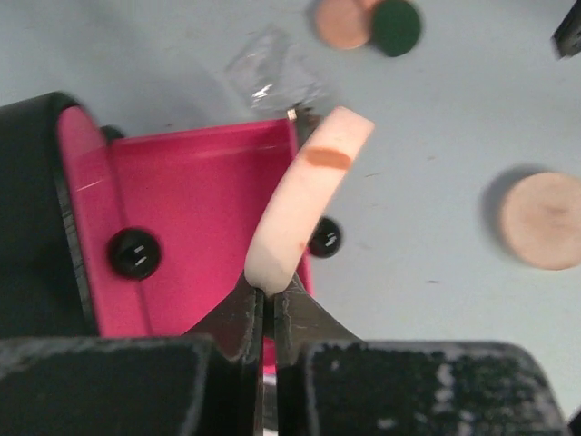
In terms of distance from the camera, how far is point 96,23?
0.38m

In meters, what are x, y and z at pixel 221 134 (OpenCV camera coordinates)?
(-0.050, -0.059, 0.276)

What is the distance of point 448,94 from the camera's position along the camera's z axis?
37.8 cm

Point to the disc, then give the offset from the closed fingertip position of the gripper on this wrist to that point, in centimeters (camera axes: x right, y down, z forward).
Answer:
(309,201), offset (1.2, -2.3, -4.6)

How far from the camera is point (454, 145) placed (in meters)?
0.37

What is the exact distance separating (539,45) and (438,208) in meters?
0.19

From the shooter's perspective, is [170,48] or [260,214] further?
[170,48]

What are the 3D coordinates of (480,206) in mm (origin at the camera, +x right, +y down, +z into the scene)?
(177, -10, 369)

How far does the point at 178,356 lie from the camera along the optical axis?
0.03 m

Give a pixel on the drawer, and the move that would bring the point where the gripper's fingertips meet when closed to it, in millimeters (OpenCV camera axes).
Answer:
[189,209], offset (-70, -25, 145)

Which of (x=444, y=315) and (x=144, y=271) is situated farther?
(x=444, y=315)

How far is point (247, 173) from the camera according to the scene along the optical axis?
0.971 feet

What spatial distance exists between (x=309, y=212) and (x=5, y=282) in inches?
6.48

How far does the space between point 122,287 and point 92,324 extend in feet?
0.12

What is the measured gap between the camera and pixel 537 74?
37.9cm

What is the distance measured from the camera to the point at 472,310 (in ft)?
1.19

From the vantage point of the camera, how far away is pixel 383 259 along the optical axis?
36.5 centimetres

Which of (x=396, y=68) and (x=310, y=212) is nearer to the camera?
(x=310, y=212)

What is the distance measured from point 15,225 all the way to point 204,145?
5.37 inches
